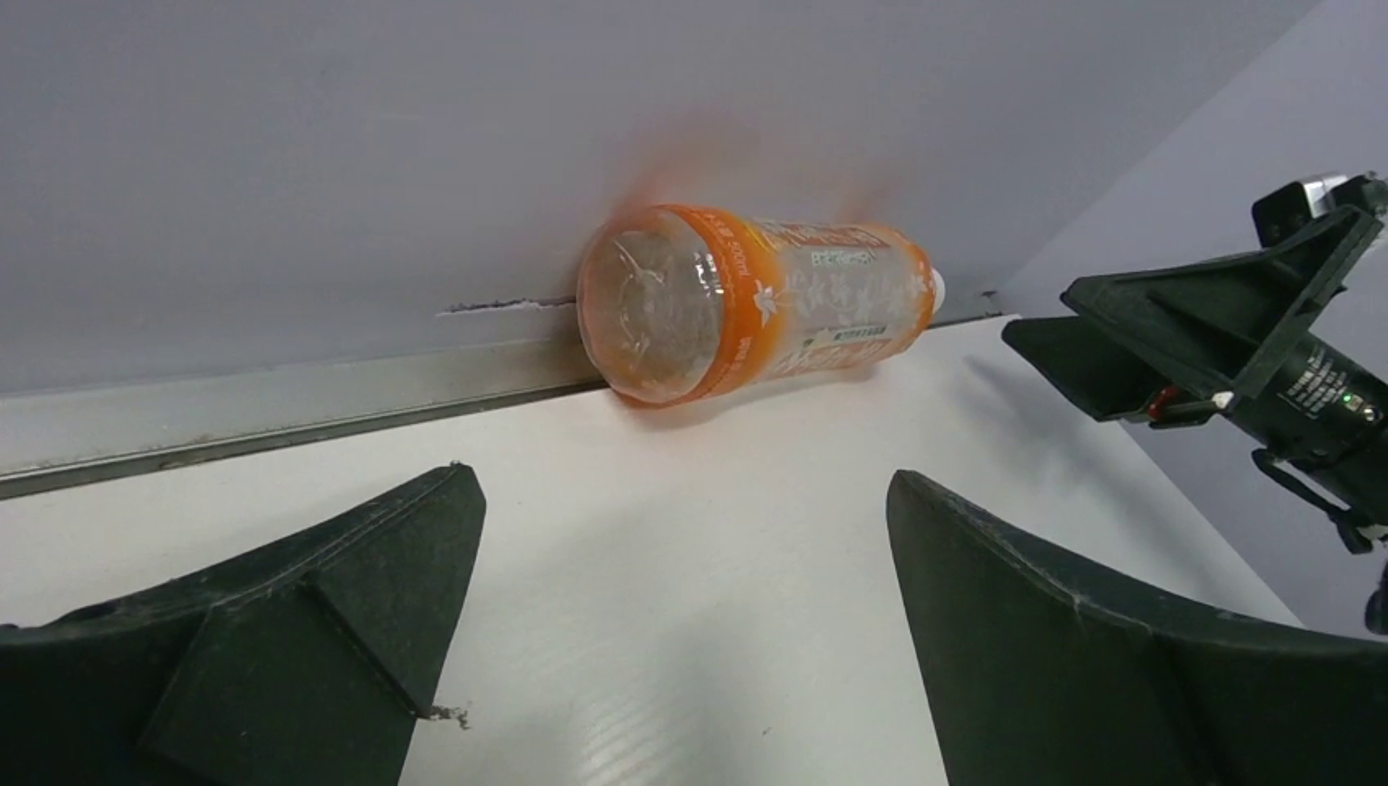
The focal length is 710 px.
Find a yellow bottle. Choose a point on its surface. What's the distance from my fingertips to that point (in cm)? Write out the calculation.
Where the fingertips would meet: pixel (681, 480), depth ≈ 14.9 cm
Yellow bottle: pixel (730, 302), depth ≈ 21.1 cm
Ahead = object depth − fingertip depth = 21.1 − 14.9 = 6.2 cm
Right of the fingertips ≈ 1.3 cm
Down from the fingertips ≈ -4.6 cm
Distance = √(ahead² + right² + down²) = √(6.2² + 1.3² + (-4.6)²) = 7.8 cm
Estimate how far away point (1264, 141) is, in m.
0.529
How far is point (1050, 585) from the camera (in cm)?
8.4
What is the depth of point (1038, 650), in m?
0.081
